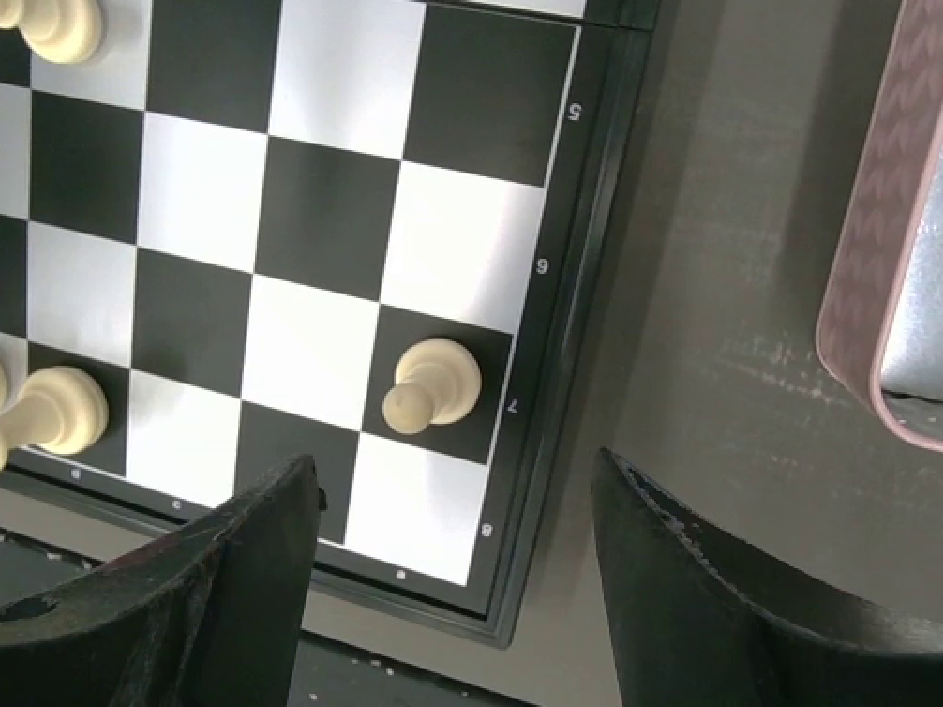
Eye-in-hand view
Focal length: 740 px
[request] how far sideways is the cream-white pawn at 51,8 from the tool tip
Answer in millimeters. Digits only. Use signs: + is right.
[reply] -98
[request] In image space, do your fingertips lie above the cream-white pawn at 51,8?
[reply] no
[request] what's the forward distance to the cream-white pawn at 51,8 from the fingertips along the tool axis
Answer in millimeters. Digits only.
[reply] 99
